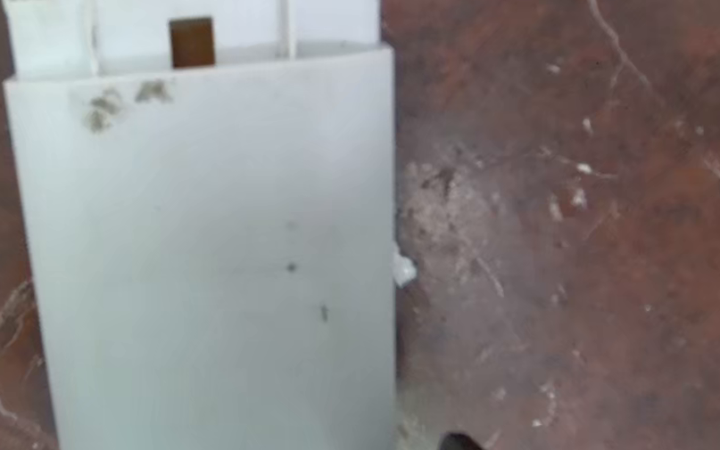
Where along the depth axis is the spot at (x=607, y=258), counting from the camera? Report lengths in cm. 11.8 cm from the camera.
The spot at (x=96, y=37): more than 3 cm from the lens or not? yes
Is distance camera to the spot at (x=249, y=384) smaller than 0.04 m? no
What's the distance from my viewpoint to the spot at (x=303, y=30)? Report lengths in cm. It's about 7.9 cm away.
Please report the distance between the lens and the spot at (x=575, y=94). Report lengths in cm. About 10.6 cm.
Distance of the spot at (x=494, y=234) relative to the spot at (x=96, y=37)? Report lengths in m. My estimate is 0.072 m.
